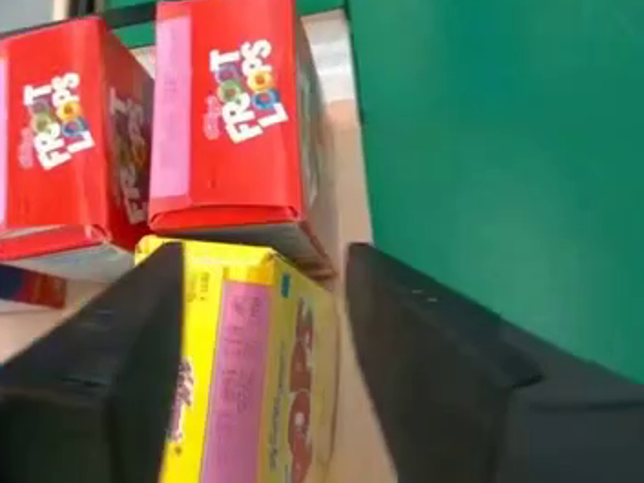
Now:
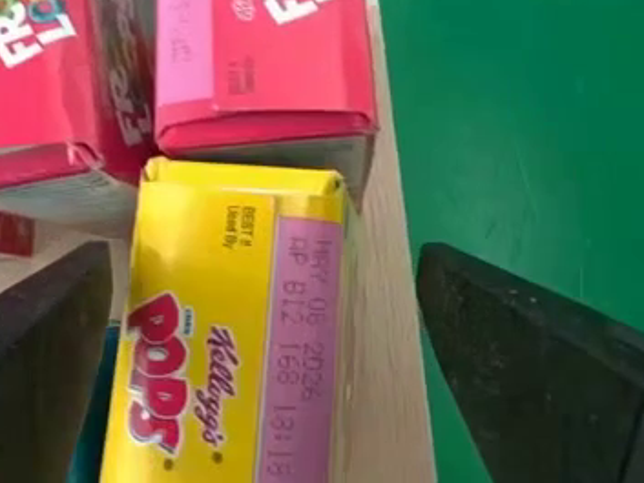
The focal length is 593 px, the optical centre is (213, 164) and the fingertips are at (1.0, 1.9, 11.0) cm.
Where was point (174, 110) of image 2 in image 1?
[161, 202]
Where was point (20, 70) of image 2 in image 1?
[55, 171]
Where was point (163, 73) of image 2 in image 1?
[154, 175]
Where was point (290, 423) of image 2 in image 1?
[230, 427]
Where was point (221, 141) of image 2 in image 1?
[193, 224]
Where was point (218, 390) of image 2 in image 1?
[180, 403]
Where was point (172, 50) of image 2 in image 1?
[161, 159]
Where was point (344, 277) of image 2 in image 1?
[277, 325]
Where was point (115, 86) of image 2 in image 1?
[125, 180]
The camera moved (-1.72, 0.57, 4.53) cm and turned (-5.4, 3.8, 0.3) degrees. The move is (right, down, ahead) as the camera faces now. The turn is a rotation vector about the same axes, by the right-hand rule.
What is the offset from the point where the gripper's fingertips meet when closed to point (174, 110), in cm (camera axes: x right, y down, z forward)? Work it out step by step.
Same point in image 1: (161, 202)
Lens distortion: small
Corrected for the turn = (161, 202) rotated by (5.4, -3.8, -0.3) degrees = (121, 146)
Disparity in x = 121 - 174 = -53 px
Pixels from centre = 121 - 213 = -92 px
Depth = (focal length · move right - pixels from centre · move ahead) / disparity = (593 · (-1.72) - (-92) · 4.53) / (-53) = (-1019.96 - (-416.76)) / (-53) = -603.2 / (-53) = 11.4 cm
Right of the camera = (x - centre x) · depth / focal length = (174 - 213) · 11.4 / 593 = -0.7 cm
Down from the camera = (y - centre y) · depth / focal length = (110 - 164) · 11.4 / 593 = -1.0 cm
Offset = (right, down, depth) - fingertips = (-0.7, -1.0, 11.4) - (1.0, 1.9, 11.0) = (-1.7, -2.9, 0.4) cm
If I closed now, would that point be between the fingertips? no
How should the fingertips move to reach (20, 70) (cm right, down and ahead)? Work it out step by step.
Same point in image 1: (55, 171)
Lens distortion: small
Corrected for the turn = (55, 171) rotated by (5.4, -3.8, -0.3) degrees = (11, 116)
Disparity in y = 116 - 70 = 46 px
Pixels from centre = 116 - 164 = -48 px
Depth = (focal length · move down - pixels from centre · move ahead) / disparity = (593 · 0.57 - (-48) · 4.53) / 46 = (338.01 - (-217.44)) / 46 = 555.45 / 46 = 12.1 cm
Right of the camera = (x - centre x) · depth / focal length = (20 - 213) · 12.1 / 593 = -3.9 cm
Down from the camera = (y - centre y) · depth / focal length = (70 - 164) · 12.1 / 593 = -1.9 cm
Offset = (right, down, depth) - fingertips = (-3.9, -1.9, 12.1) - (1.0, 1.9, 11.0) = (-4.9, -3.8, 1.1) cm
If I closed now, would that point be between the fingertips? no
